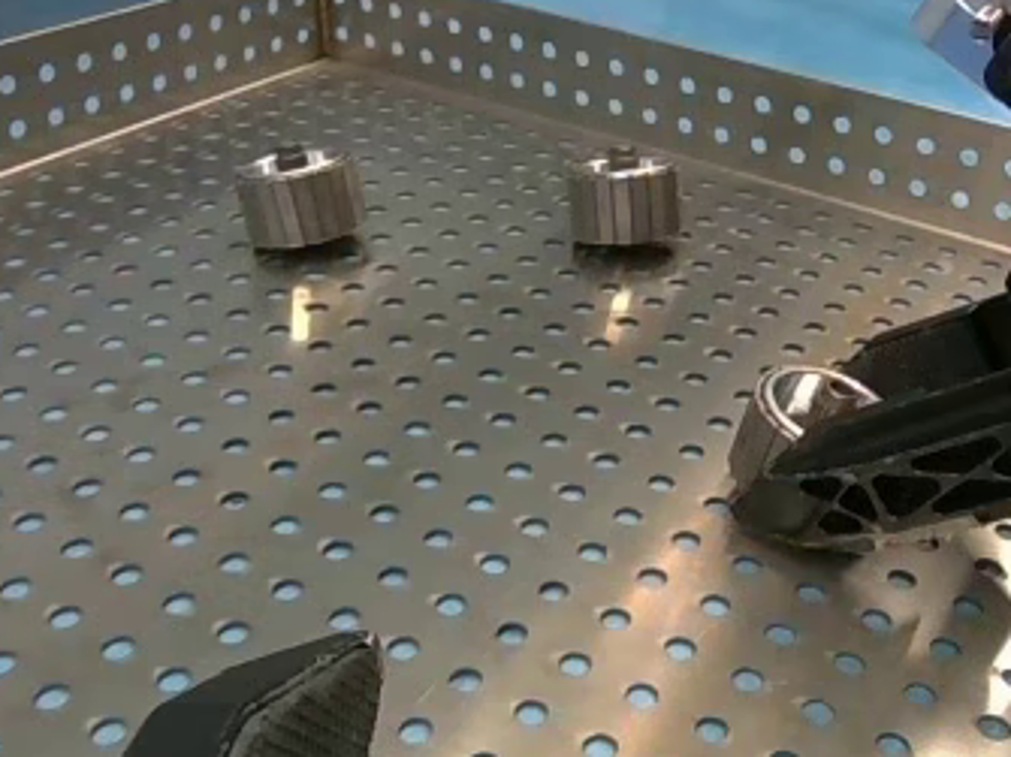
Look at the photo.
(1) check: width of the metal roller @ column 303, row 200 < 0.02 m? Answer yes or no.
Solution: No
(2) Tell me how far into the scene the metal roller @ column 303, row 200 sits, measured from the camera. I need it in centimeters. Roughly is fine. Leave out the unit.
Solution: 34
